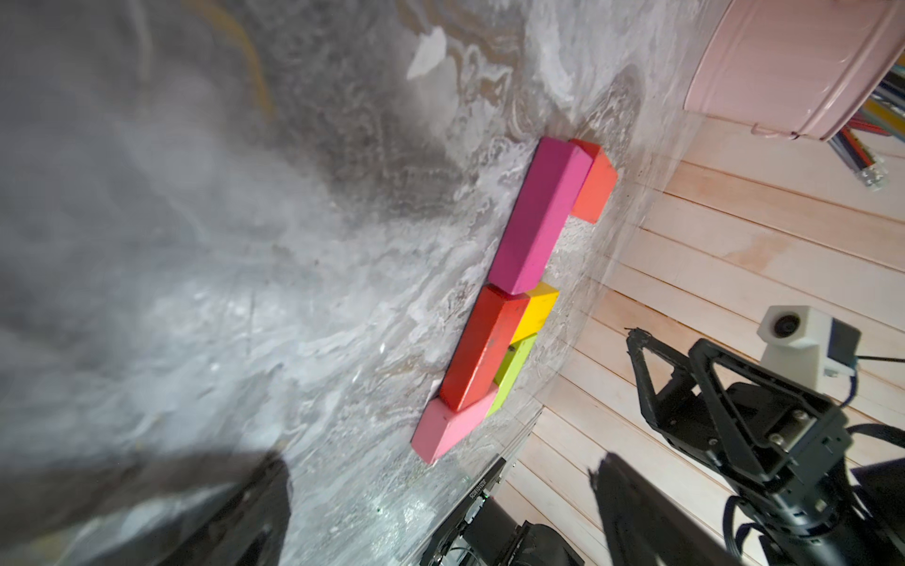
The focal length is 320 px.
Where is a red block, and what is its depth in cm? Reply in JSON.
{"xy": [495, 319], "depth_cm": 14.3}
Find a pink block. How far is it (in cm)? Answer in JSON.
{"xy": [561, 166], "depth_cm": 12.3}
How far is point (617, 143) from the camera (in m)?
0.21
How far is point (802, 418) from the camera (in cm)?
20.0
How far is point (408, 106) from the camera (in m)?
0.07
